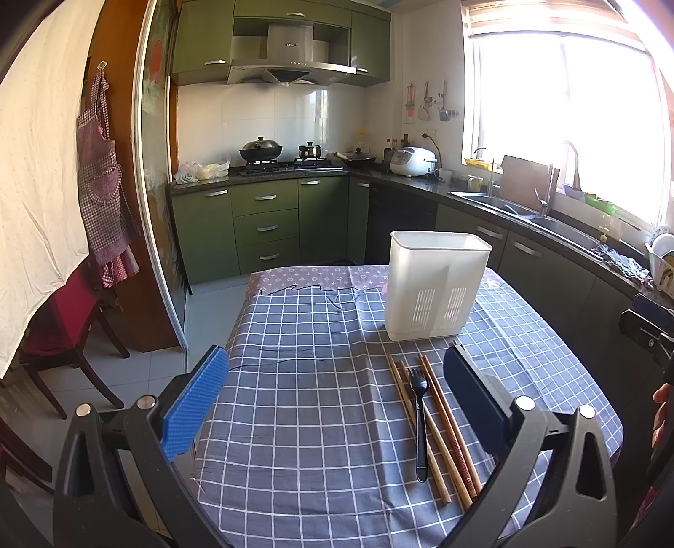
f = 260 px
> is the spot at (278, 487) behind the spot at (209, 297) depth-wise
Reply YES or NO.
NO
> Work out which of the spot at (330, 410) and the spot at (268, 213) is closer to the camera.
The spot at (330, 410).
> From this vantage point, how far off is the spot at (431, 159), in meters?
I'd estimate 1.61 meters.
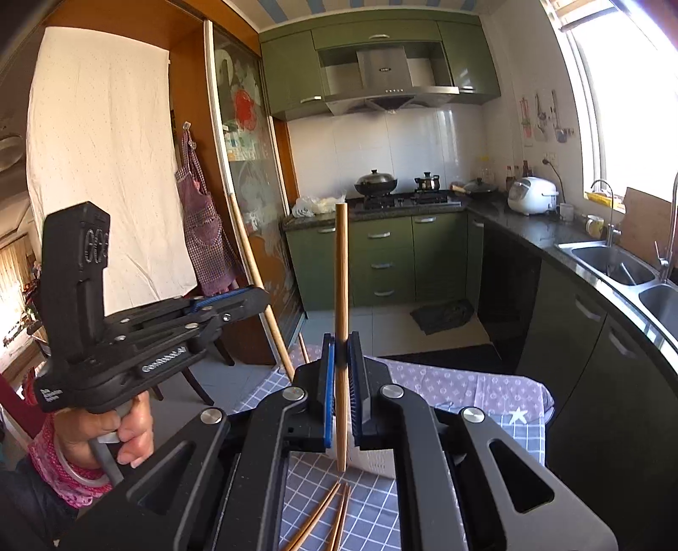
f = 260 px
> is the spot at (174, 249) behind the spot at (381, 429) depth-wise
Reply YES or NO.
YES
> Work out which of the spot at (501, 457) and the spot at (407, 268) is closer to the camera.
The spot at (501, 457).
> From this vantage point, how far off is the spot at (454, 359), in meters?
I'd estimate 1.41 meters.
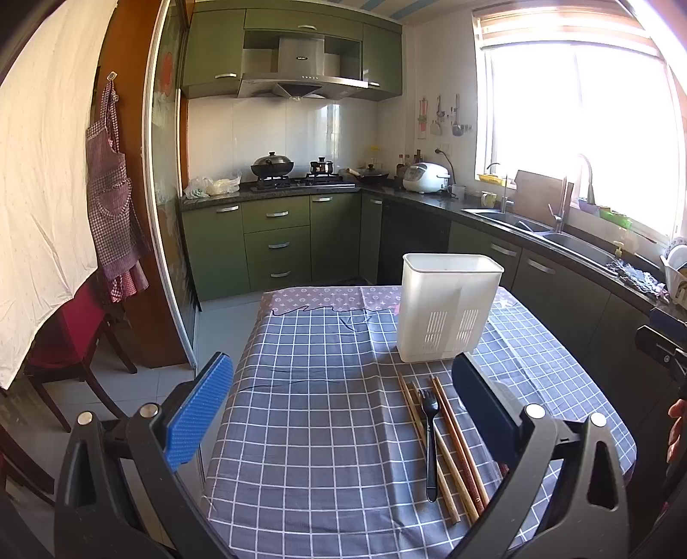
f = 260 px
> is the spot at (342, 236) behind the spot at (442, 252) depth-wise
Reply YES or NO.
YES
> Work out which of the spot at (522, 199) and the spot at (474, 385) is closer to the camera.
The spot at (474, 385).
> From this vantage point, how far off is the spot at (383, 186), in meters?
I'd estimate 1.86 meters.
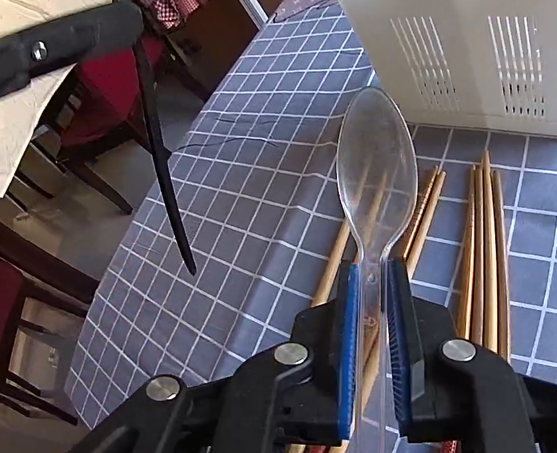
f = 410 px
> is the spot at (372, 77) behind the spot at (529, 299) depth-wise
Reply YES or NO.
YES
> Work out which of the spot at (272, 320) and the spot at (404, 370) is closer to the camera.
The spot at (404, 370).
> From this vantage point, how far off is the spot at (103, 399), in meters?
I'd estimate 0.31 meters.
